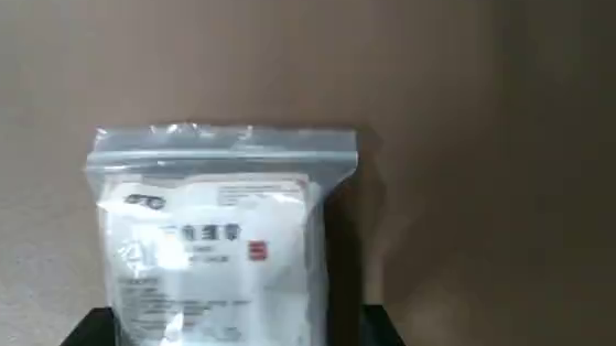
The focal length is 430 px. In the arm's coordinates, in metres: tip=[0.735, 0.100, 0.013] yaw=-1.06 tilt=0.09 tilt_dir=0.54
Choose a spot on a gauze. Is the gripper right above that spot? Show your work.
Gauze: pixel (215, 276)
Spot straight below the gripper: (241, 311)
Offset right in the picture ≈ -0.006 m
Offset up in the picture ≈ 0.020 m
Picture right, in the arm's axes = (cos(yaw), sin(yaw)) = (cos(-1.06), sin(-1.06)) = (0.489, -0.872)
Picture up, in the arm's axes = (-sin(yaw), cos(yaw)) = (0.872, 0.489)
Move = offset right × picture right + offset up × picture up = -0.006 × (0.489, -0.872) + 0.020 × (0.872, 0.489) = (0.015, 0.015) m
New position = tip + move = (0.735, 0.100) + (0.015, 0.015) = (0.750, 0.115) m
Distance to move = √(0.015² + 0.015²) = 0.021 m
Lined up (within 0.02 m)? 0.021 ≥ 0.02, so no
